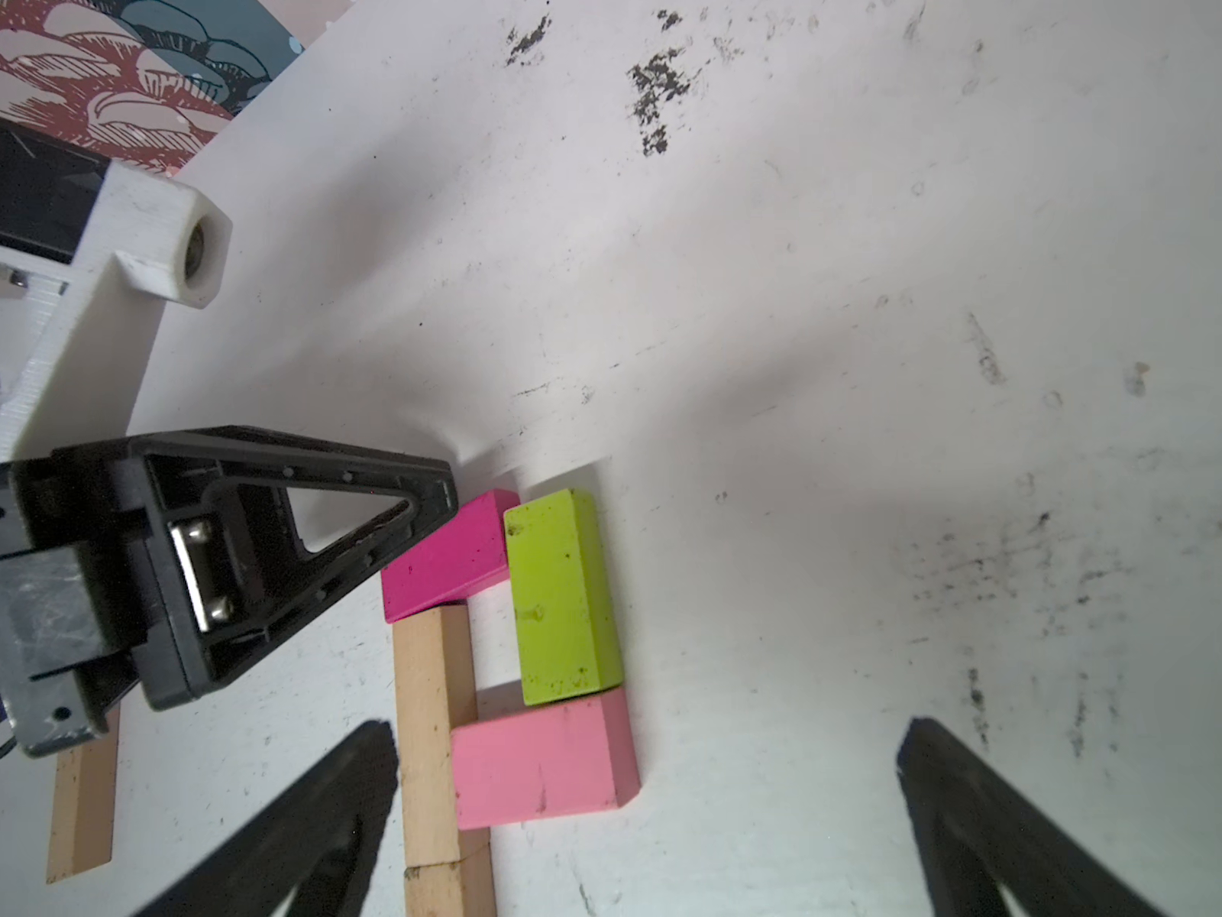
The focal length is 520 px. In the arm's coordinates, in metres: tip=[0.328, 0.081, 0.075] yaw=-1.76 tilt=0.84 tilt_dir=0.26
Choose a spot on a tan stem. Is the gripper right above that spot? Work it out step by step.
Tan stem: pixel (432, 714)
Spot straight below the gripper: (748, 696)
Error right in the picture ~ -0.108 m
Error up in the picture ~ -0.010 m
Picture right, in the arm's axes = (cos(yaw), sin(yaw)) = (cos(-1.76), sin(-1.76)) = (-0.188, -0.982)
Picture up, in the arm's axes = (-sin(yaw), cos(yaw)) = (0.982, -0.188)
Move = error right * picture right + error up * picture up = -0.108 * (-0.188, -0.982) + (-0.010) * (0.982, -0.188) = (0.010, 0.108) m
Target = tip + move = (0.328, 0.081) + (0.010, 0.108) = (0.338, 0.189) m
Length of the move = sqrt(0.010**2 + 0.108**2) = 0.108 m
Lined up (within 0.02 m)? 0.108 >= 0.02, so no
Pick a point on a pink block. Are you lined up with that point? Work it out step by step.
Pink block: pixel (541, 762)
Spot straight below the gripper: (748, 696)
Error right in the picture ~ -0.063 m
Error up in the picture ~ -0.019 m
Picture right, in the arm's axes = (cos(yaw), sin(yaw)) = (cos(-1.76), sin(-1.76)) = (-0.188, -0.982)
Picture up, in the arm's axes = (-sin(yaw), cos(yaw)) = (0.982, -0.188)
Move = error right * picture right + error up * picture up = -0.063 * (-0.188, -0.982) + (-0.019) * (0.982, -0.188) = (-0.007, 0.065) m
Target = tip + move = (0.328, 0.081) + (-0.007, 0.065) = (0.321, 0.146) m
Length of the move = sqrt((-0.007)**2 + 0.065**2) = 0.065 m
Lined up (within 0.02 m)? 0.065 >= 0.02, so no
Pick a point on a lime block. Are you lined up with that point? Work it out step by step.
Lime block: pixel (563, 597)
Spot straight below the gripper: (748, 696)
Error right in the picture ~ -0.055 m
Error up in the picture ~ 0.026 m
Picture right, in the arm's axes = (cos(yaw), sin(yaw)) = (cos(-1.76), sin(-1.76)) = (-0.188, -0.982)
Picture up, in the arm's axes = (-sin(yaw), cos(yaw)) = (0.982, -0.188)
Move = error right * picture right + error up * picture up = -0.055 * (-0.188, -0.982) + 0.026 * (0.982, -0.188) = (0.036, 0.049) m
Target = tip + move = (0.328, 0.081) + (0.036, 0.049) = (0.364, 0.130) m
Length of the move = sqrt(0.036**2 + 0.049**2) = 0.061 m
Lined up (within 0.02 m)? 0.061 >= 0.02, so no
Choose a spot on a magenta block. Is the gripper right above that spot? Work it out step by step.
Magenta block: pixel (448, 558)
Spot straight below the gripper: (748, 696)
Error right in the picture ~ -0.106 m
Error up in the picture ~ 0.040 m
Picture right, in the arm's axes = (cos(yaw), sin(yaw)) = (cos(-1.76), sin(-1.76)) = (-0.188, -0.982)
Picture up, in the arm's axes = (-sin(yaw), cos(yaw)) = (0.982, -0.188)
Move = error right * picture right + error up * picture up = -0.106 * (-0.188, -0.982) + 0.040 * (0.982, -0.188) = (0.059, 0.097) m
Target = tip + move = (0.328, 0.081) + (0.059, 0.097) = (0.387, 0.178) m
Length of the move = sqrt(0.059**2 + 0.097**2) = 0.114 m
Lined up (within 0.02 m)? 0.114 >= 0.02, so no
